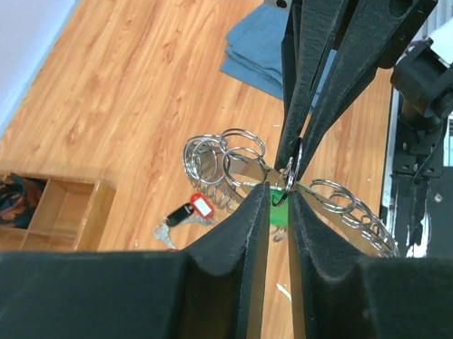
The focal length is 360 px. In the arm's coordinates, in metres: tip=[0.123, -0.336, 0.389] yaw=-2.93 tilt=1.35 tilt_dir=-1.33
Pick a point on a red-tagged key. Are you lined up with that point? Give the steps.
Red-tagged key: pixel (202, 208)
Spot straight below the gripper: (323, 289)
Gap right in the picture ≈ -0.179 m
Gap up in the picture ≈ 0.117 m
Picture right, in the arm's axes = (cos(yaw), sin(yaw)) = (cos(-2.93), sin(-2.93)) = (-0.978, -0.210)
Picture up, in the arm's axes = (-sin(yaw), cos(yaw)) = (0.210, -0.978)
Move = gap right · picture right + gap up · picture up = -0.179 · (-0.978, -0.210) + 0.117 · (0.210, -0.978) = (0.200, -0.077) m
Target = tip + move = (0.123, -0.336) + (0.200, -0.077) = (0.323, -0.413) m
Length of the move = √(0.200² + (-0.077)²) = 0.214 m
Lined up (within 0.02 m)? 0.214 ≥ 0.02, so no
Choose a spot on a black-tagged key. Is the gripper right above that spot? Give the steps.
Black-tagged key: pixel (182, 212)
Spot straight below the gripper: (323, 289)
Gap right in the picture ≈ -0.212 m
Gap up in the picture ≈ 0.110 m
Picture right, in the arm's axes = (cos(yaw), sin(yaw)) = (cos(-2.93), sin(-2.93)) = (-0.978, -0.210)
Picture up, in the arm's axes = (-sin(yaw), cos(yaw)) = (0.210, -0.978)
Move = gap right · picture right + gap up · picture up = -0.212 · (-0.978, -0.210) + 0.110 · (0.210, -0.978) = (0.230, -0.063) m
Target = tip + move = (0.123, -0.336) + (0.230, -0.063) = (0.353, -0.399) m
Length of the move = √(0.230² + (-0.063)²) = 0.238 m
Lined up (within 0.02 m)? 0.238 ≥ 0.02, so no
